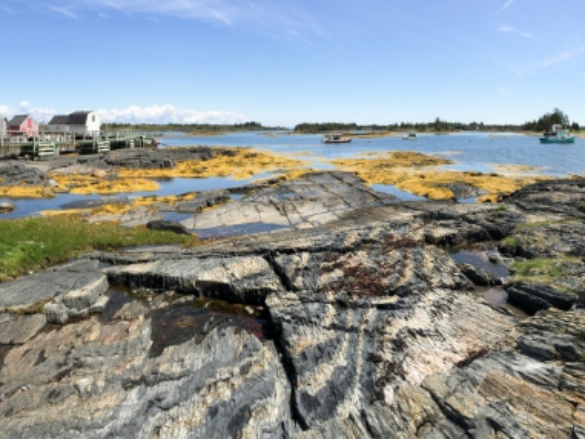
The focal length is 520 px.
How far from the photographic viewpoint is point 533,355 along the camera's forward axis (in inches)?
397

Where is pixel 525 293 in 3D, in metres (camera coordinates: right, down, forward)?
(7.21, 2.31, 15.02)

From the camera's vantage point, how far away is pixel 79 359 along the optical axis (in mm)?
12676

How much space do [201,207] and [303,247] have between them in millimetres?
16528

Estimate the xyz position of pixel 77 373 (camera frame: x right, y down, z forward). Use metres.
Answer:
(-4.36, 3.25, 12.10)

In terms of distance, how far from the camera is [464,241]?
2369 centimetres

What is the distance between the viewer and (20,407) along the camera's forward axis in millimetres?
10959

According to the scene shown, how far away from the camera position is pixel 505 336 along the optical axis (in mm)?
11637

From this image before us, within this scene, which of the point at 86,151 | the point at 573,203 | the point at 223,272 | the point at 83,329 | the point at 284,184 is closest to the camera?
the point at 83,329

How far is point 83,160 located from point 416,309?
61.3m

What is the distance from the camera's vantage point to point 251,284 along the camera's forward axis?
56.3 ft

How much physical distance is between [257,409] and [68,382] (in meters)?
4.11

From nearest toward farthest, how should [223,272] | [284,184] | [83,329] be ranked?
[83,329] → [223,272] → [284,184]

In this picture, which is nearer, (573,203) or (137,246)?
(137,246)

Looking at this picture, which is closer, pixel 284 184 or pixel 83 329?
pixel 83 329

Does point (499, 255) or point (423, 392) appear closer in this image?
point (423, 392)

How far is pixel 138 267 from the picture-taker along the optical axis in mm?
19154

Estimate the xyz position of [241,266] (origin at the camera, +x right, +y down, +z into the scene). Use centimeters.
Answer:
(-156, 159, 1833)

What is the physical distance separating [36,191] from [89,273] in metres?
29.2

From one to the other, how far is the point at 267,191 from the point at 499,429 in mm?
31953

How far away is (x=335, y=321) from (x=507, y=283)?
749 cm

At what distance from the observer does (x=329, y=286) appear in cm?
1608

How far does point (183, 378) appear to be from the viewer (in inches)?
447
